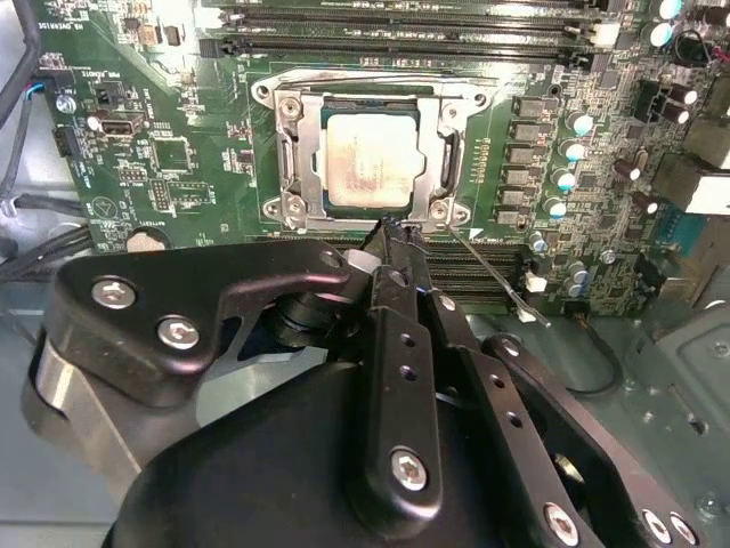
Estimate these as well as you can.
Question: Need depth of the cpu at (367, 170) from the camera.
Answer: 8.1 inches

Question: Taking depth into account, what's the distance between the cpu at (367, 170) and the spot at pixel (86, 317)?
Answer: 6.2 inches

Question: Tell me the distance from the viewpoint to the spot at pixel (96, 330).
Answer: 2.5 inches

Question: Out of the spot at pixel (503, 376) and the spot at pixel (629, 232), which one is the farther away?
Answer: the spot at pixel (629, 232)

Question: Tell me how far it is between the spot at pixel (629, 232) and the spot at pixel (96, 330).
Answer: 9.6 inches

Question: Please report the distance between the lens and the spot at pixel (86, 317).
Answer: 2.5 inches

